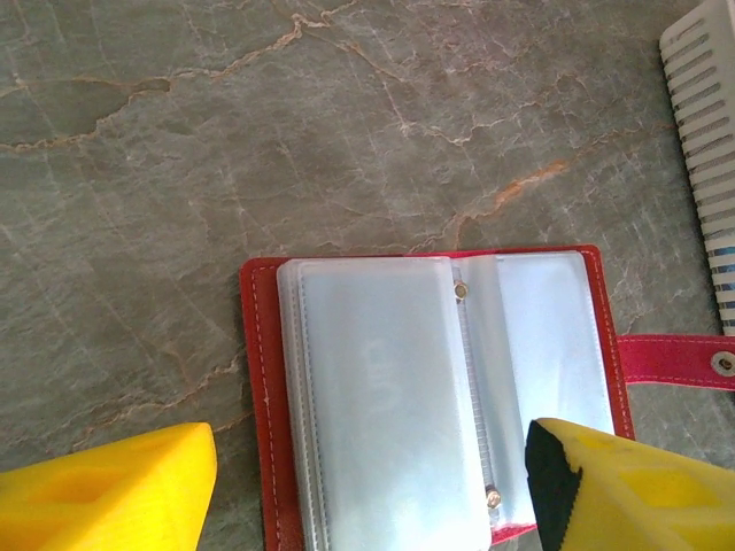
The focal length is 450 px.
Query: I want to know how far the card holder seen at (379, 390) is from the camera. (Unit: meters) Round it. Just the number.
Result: 0.13
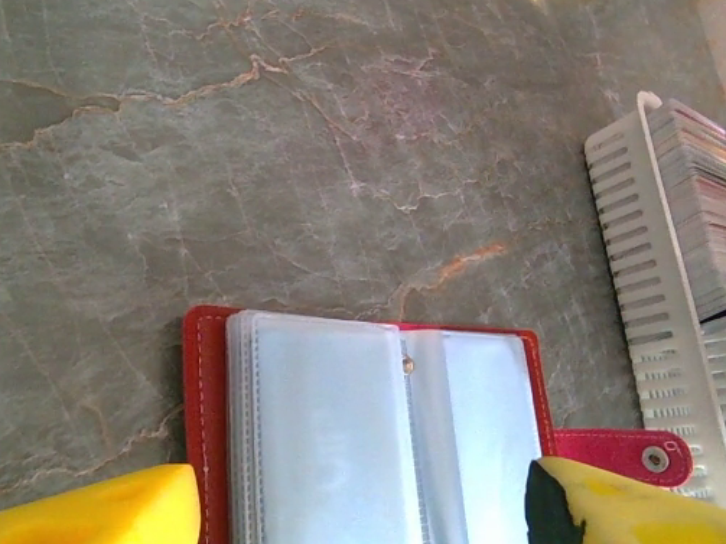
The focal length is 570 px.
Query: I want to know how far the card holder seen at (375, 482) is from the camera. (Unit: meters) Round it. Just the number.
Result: 0.16
